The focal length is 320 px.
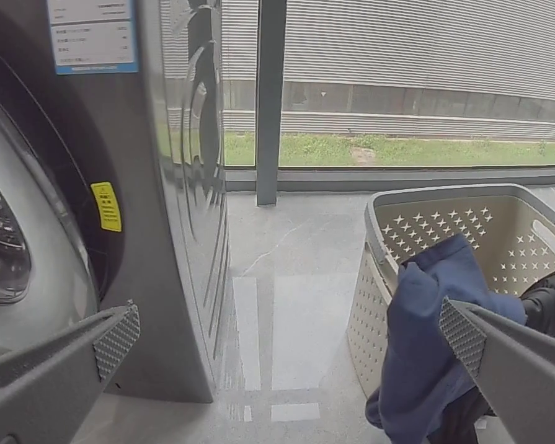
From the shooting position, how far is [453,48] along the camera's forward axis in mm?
911

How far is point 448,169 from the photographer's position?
1229mm

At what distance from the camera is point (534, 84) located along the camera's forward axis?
39.69 inches

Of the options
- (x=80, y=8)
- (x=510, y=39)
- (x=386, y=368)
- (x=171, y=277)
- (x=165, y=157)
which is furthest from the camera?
(x=510, y=39)

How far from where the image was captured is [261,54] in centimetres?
75.7

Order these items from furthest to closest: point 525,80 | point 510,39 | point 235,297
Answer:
1. point 525,80
2. point 510,39
3. point 235,297

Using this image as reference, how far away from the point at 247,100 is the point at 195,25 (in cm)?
67.4

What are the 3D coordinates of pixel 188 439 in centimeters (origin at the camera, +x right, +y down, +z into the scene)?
(-15.6, 39.7, 53.7)

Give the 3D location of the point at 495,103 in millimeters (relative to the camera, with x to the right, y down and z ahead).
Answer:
(861, -427, 1055)

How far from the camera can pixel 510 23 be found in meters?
0.85

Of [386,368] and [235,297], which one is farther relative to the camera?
[235,297]

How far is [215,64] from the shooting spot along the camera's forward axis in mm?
461

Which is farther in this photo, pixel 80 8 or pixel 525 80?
pixel 525 80

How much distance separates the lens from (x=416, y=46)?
35.76 inches

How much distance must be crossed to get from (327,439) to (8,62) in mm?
692

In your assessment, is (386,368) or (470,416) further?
(470,416)

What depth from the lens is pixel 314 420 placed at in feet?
1.90

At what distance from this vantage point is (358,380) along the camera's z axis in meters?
0.64

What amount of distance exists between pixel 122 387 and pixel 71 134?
49.9 centimetres

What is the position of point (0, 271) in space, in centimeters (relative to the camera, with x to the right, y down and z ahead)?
(-37.6, 8.8, 36.8)

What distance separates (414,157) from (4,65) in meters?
1.26

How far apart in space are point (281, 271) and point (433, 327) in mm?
550

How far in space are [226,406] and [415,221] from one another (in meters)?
0.49
